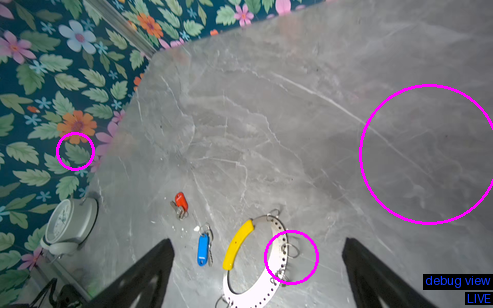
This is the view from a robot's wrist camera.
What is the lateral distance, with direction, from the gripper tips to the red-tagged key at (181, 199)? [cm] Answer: Left: 15.9 centimetres.
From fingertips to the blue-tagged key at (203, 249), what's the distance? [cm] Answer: 25.5 centimetres.
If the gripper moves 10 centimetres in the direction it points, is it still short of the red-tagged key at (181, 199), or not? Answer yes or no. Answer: Yes.
